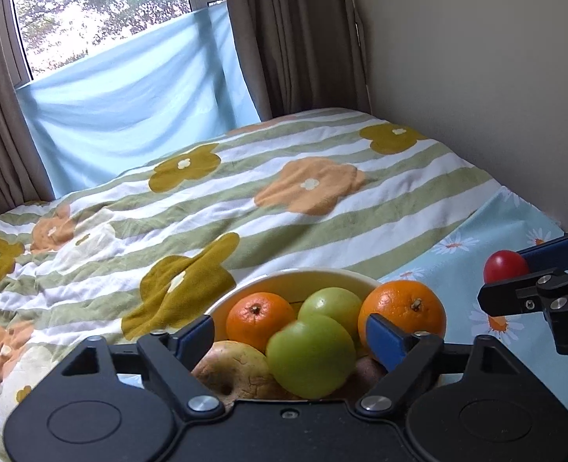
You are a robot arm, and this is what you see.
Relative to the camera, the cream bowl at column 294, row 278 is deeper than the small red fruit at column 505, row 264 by 133 millimetres.
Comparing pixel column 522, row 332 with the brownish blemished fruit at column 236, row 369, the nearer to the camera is the brownish blemished fruit at column 236, row 369.
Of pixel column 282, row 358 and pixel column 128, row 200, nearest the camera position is pixel column 282, row 358.
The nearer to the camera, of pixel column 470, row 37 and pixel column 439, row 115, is pixel column 470, row 37.
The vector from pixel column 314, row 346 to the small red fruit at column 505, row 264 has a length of 118 millimetres.
